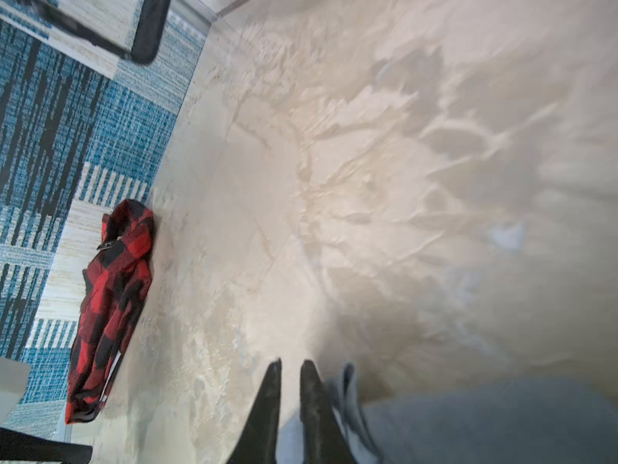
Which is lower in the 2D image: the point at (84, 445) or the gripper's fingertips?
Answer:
The point at (84, 445).
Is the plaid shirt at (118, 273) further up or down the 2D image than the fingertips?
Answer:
Up.
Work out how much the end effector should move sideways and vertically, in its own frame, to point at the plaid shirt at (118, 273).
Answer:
0.206 meters left / 0.099 meters down.
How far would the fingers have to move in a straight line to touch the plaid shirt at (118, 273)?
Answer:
0.304 meters.
